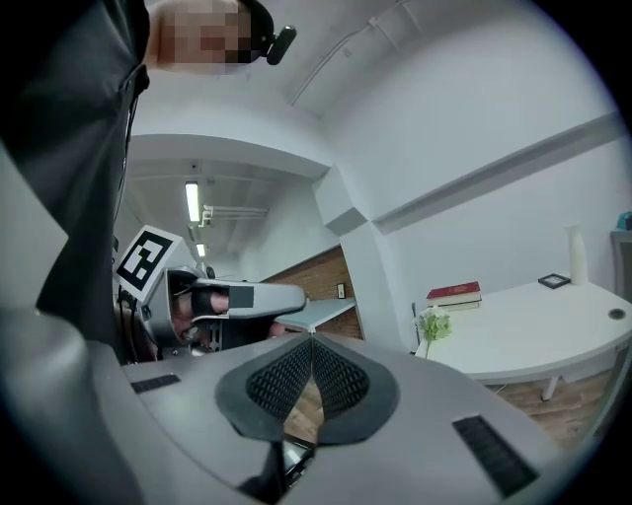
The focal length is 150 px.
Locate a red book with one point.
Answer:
(454, 293)

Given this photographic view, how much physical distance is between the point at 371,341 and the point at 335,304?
0.60m

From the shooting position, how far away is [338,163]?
133.0cm

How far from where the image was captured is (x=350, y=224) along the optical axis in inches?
56.21

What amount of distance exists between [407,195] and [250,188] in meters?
2.77

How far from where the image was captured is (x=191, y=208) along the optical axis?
7.210 feet

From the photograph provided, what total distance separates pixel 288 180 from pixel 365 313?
7.633 feet

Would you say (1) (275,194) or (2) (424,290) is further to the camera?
(1) (275,194)

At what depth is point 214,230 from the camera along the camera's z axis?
3816 millimetres

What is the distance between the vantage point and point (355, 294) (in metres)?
1.53

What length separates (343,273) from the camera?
1.89 meters

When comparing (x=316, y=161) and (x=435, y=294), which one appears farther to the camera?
(x=316, y=161)

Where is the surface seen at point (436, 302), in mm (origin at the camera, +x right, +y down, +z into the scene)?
(630, 218, 618)

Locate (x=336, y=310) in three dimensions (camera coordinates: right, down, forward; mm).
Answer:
(243, 538, 1525)

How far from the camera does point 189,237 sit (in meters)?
3.42

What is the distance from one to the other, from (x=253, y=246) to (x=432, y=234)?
4.06 meters

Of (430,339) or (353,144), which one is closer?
(430,339)

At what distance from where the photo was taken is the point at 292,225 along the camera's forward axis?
2.41 m
